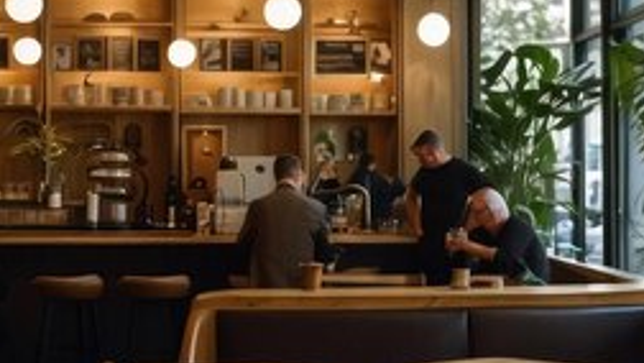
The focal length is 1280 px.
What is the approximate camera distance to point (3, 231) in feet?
27.8

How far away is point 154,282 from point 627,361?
282 cm

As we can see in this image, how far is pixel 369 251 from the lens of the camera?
27.8 feet

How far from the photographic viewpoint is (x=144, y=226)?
30.2 ft

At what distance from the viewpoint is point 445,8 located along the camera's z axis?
32.3ft

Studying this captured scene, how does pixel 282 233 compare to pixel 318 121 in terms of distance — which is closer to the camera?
pixel 282 233

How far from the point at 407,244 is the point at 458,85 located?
2041mm

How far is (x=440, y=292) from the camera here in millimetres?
5387

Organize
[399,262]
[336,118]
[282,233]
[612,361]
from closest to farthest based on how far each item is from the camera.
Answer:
[612,361] → [282,233] → [399,262] → [336,118]

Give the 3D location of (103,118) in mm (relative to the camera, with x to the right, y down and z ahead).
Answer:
(-1696, -486, 9886)

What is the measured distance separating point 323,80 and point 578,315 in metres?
5.04

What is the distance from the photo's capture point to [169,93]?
979cm

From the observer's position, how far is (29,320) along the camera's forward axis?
7.78 m

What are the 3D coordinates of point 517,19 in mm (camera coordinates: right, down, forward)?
(2443, -2034, 16212)

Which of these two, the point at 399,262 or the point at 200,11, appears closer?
the point at 399,262

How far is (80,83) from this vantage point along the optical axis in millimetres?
9793

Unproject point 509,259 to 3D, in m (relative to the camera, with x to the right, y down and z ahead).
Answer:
(0.93, 0.39, 6.41)

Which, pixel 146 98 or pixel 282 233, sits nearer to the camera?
pixel 282 233

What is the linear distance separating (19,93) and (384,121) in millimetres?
2837

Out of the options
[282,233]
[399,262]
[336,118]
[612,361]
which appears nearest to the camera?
[612,361]

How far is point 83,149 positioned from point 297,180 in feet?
10.5

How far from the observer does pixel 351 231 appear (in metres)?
8.74

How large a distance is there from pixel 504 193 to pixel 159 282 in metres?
3.54
